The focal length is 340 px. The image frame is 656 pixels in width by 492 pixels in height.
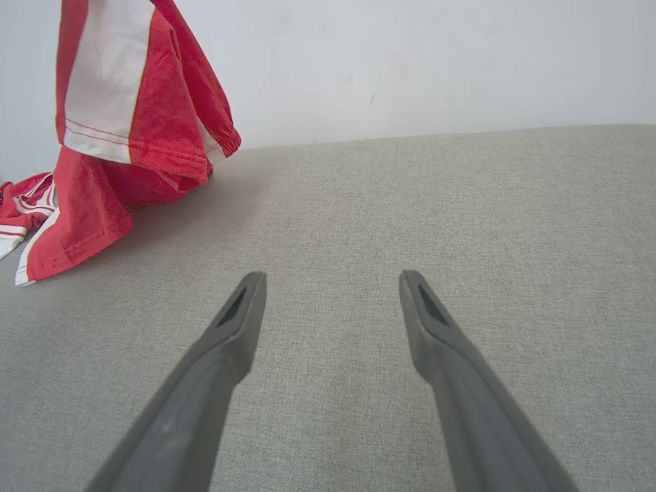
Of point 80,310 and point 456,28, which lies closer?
point 80,310

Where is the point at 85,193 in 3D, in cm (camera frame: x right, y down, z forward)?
(-21.9, -4.7, 30.7)

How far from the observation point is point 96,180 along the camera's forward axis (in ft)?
1.006

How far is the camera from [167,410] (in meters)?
0.062

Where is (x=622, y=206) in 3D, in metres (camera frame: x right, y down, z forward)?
(0.262, -0.036, 0.279)

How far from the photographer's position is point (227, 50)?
562 millimetres

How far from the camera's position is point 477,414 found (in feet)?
0.211

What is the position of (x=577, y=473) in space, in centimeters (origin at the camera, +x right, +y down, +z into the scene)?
(13.5, 12.3, 16.9)

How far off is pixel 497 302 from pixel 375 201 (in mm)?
151

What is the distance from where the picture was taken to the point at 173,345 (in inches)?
10.46

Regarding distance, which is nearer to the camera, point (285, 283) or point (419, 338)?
point (419, 338)

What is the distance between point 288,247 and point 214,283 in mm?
72

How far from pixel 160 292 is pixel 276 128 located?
0.434m

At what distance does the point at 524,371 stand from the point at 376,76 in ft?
1.621

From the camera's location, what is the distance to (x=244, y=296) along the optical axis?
0.094 meters

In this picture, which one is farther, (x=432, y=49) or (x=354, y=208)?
(x=432, y=49)

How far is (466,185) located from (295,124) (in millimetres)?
397

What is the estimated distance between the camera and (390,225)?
30.6cm

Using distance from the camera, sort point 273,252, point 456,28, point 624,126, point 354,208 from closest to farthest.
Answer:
1. point 273,252
2. point 354,208
3. point 624,126
4. point 456,28

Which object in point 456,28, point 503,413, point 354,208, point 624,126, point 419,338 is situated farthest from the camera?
point 456,28

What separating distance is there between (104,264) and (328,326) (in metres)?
0.250

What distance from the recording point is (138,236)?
0.365 m

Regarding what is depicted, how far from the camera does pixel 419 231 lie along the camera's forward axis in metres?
0.294
